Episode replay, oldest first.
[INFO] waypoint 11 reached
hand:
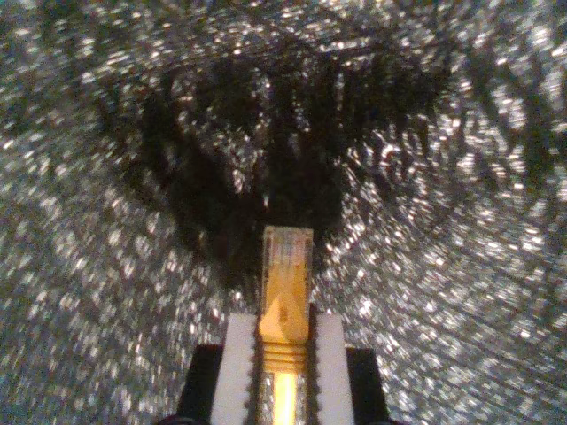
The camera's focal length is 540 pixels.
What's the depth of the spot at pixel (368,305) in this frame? 6.5 inches
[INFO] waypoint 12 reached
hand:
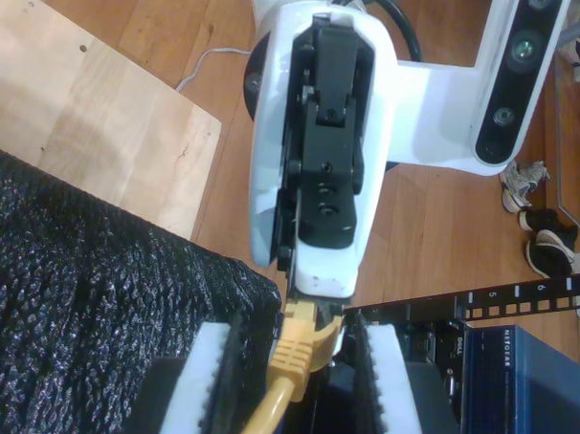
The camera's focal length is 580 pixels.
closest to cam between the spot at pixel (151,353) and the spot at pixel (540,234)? the spot at pixel (151,353)
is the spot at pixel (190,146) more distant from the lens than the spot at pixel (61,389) yes
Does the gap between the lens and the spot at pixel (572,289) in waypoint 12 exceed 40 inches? no
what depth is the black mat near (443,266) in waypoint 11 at 6.3 inches
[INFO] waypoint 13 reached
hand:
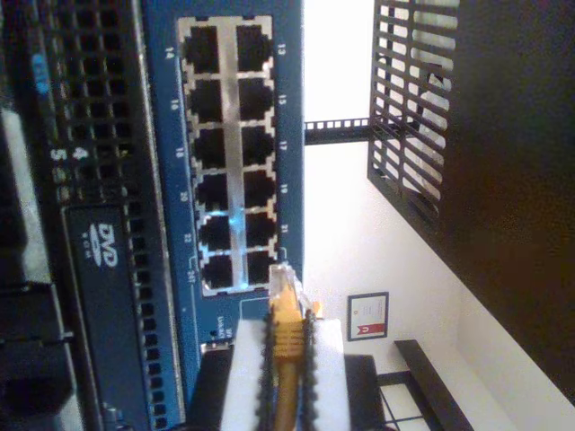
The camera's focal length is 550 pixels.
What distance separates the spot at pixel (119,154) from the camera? 6.0 inches
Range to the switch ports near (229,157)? 6.7 inches
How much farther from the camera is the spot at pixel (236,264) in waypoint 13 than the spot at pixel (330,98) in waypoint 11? 2.0 inches
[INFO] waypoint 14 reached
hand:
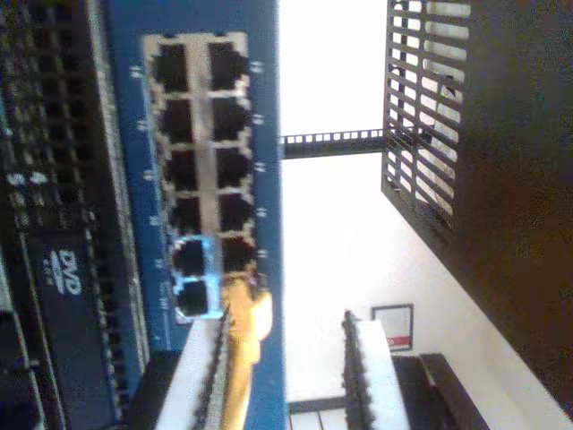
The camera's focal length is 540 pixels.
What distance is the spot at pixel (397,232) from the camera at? 151.9 inches
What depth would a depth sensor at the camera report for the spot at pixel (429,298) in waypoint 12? 22.2 inches
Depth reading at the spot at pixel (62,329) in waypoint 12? 17.7 inches
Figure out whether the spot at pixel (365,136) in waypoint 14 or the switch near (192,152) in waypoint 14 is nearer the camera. the switch near (192,152) in waypoint 14
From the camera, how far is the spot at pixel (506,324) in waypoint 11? 6.9 inches
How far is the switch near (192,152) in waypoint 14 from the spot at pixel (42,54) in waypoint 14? 1.8 inches
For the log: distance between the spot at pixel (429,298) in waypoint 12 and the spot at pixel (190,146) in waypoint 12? 13.0 inches
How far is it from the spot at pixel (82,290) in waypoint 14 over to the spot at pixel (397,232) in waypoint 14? 149.2 inches
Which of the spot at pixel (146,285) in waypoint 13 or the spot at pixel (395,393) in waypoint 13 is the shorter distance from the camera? the spot at pixel (146,285) in waypoint 13
